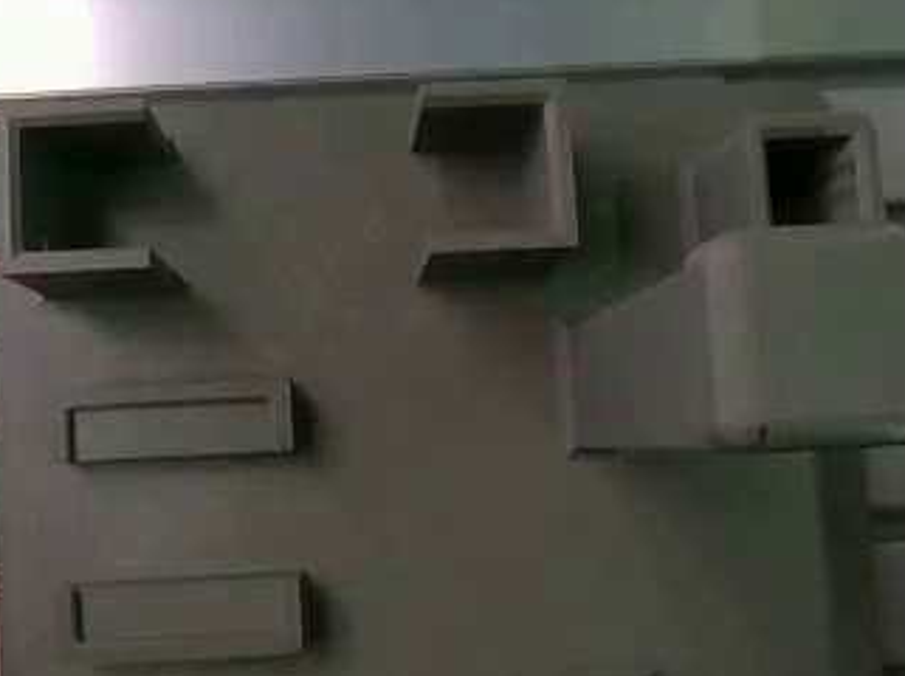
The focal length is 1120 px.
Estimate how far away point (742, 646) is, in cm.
27.6
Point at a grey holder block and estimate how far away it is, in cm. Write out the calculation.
Pixel: (198, 418)
Opposite edges: (64, 426), (292, 414)
Apparent size = sqrt((292 - 64)^2 + (426 - 414)^2) = 228 px
Real size ≈ 5.5 cm
Depth = focal length * real size / apparent size = 1120 * 5.5 / 228 = 27.0 cm
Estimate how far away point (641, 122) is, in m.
0.287
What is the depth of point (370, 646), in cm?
27.3
